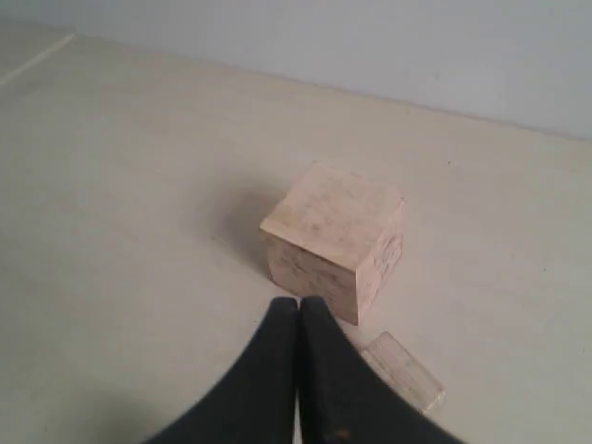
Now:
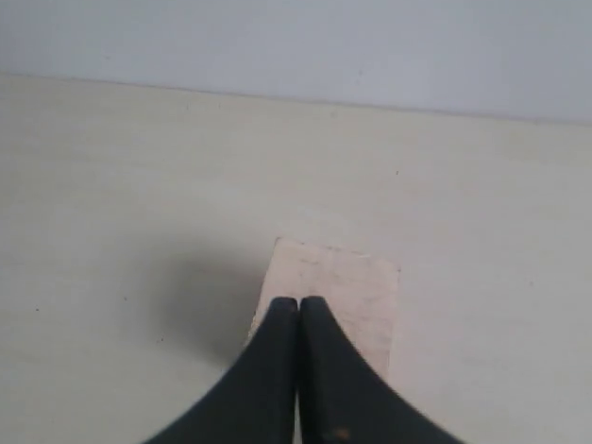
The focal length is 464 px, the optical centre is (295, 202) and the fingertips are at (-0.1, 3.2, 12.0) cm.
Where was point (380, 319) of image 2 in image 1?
[372, 224]
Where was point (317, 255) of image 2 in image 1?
[340, 176]
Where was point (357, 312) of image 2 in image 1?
[356, 216]
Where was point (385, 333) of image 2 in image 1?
[372, 235]
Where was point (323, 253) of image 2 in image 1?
[345, 176]
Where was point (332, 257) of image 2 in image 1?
[351, 180]
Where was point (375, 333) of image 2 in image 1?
[363, 232]
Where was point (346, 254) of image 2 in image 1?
[363, 181]
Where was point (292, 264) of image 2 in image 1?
[318, 178]
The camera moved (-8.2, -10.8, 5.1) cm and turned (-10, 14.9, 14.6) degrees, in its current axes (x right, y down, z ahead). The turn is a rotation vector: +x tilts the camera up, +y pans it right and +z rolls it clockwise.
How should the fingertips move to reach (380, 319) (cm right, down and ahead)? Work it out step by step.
In image 1: (372, 224)
Lens distortion: small
With the camera's turn undone = (372, 224) rotated by (10, -14.9, -14.6) degrees = (244, 138)
Shift in y = 138 - 319 = -181 px
Pixels from centre = 138 - 202 = -64 px
Depth = (focal length * move down - pixels from centre * move ahead) / shift = (464 * (-10.8) - (-64) * 5.1) / (-181) = (-5011.2 - (-326.4)) / (-181) = -4684.8 / (-181) = 25.9 cm
Right of the camera = (x - centre x) * depth / focal length = (380 - 295) * 25.9 / 464 = 4.7 cm
Down from the camera = (y - centre y) * depth / focal length = (319 - 202) * 25.9 / 464 = 6.5 cm
From the fingertips = (right, down, depth) - fingertips = (4.7, 6.5, 25.9) - (-0.1, 3.2, 12.0) = (4.8, 3.3, 13.9) cm
Is that point where the fingertips would close? no
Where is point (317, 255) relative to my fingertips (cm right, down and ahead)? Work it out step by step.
In image 1: (340, 176)
Lens distortion: small
With the camera's turn undone = (340, 176) rotated by (10, -14.9, -14.6) degrees = (200, 98)
Shift in y = 98 - 255 = -157 px
Pixels from centre = 98 - 202 = -104 px
Depth = (focal length * move down - pixels from centre * move ahead) / shift = (464 * (-10.8) - (-104) * 5.1) / (-157) = (-5011.2 - (-530.4)) / (-157) = -4480.8 / (-157) = 28.5 cm
Right of the camera = (x - centre x) * depth / focal length = (317 - 295) * 28.5 / 464 = 1.4 cm
Down from the camera = (y - centre y) * depth / focal length = (255 - 202) * 28.5 / 464 = 3.3 cm
From the fingertips = (right, down, depth) - fingertips = (1.4, 3.3, 28.5) - (-0.1, 3.2, 12.0) = (1.5, 0.1, 16.5) cm
Is that point where the fingertips would close? no
